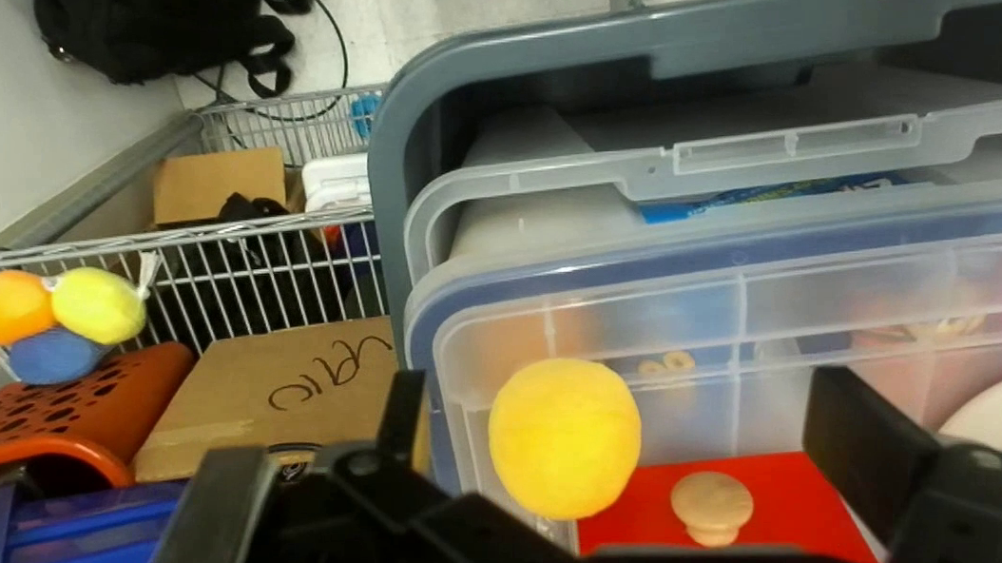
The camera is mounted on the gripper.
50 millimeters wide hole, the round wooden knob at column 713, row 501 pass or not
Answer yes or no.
yes
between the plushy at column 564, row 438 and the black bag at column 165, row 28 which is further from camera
black bag
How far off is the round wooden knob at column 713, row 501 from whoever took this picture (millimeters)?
299
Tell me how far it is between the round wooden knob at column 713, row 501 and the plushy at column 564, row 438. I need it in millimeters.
76
